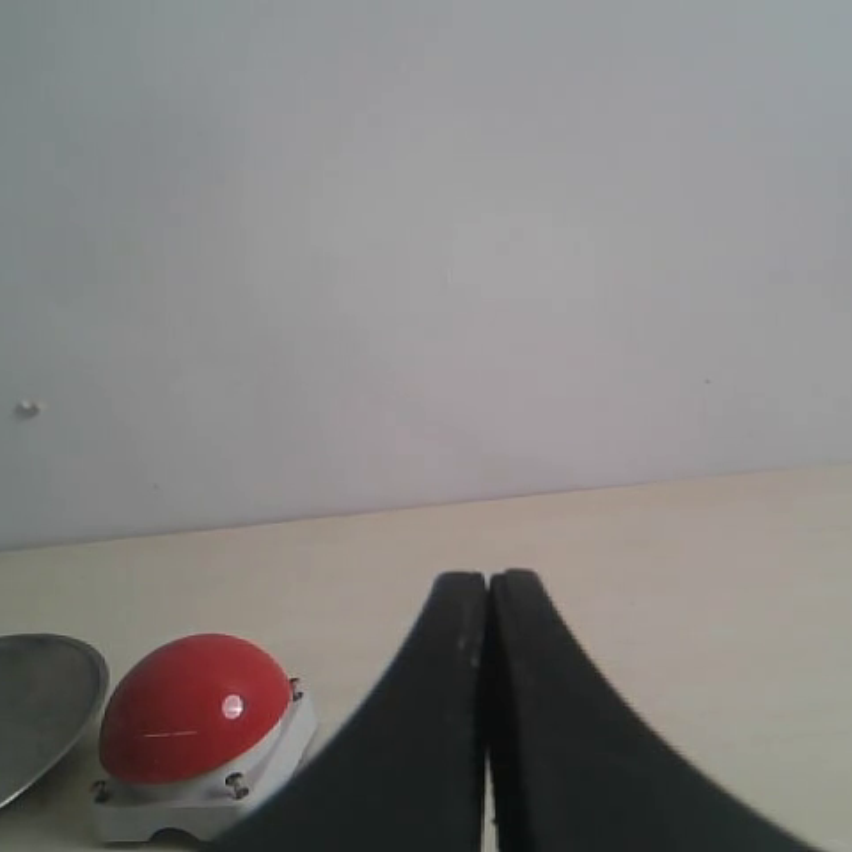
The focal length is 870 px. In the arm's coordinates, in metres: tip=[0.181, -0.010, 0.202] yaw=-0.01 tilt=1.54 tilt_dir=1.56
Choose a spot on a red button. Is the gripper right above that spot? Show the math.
Red button: at (203, 700)
Going straight down, the gripper lands: below the picture
Offset right in the picture ≈ -0.154 m
Offset up in the picture ≈ 0.230 m
Picture right, in the arm's axes = (cos(yaw), sin(yaw)) = (cos(-0.01), sin(-0.01)) = (1.000, -0.010)
Picture up, in the arm's axes = (-sin(yaw), cos(yaw)) = (0.010, 1.000)
Move = offset right × picture right + offset up × picture up = -0.154 × (1.000, -0.010) + 0.230 × (0.010, 1.000) = (-0.152, 0.232) m
Goal = tip + move = (0.181, -0.010) + (-0.152, 0.232) = (0.029, 0.222) m
Distance to move = √((-0.152)² + 0.232²) = 0.277 m
Lined up (within 0.02 m)? 0.277 ≥ 0.02, so no
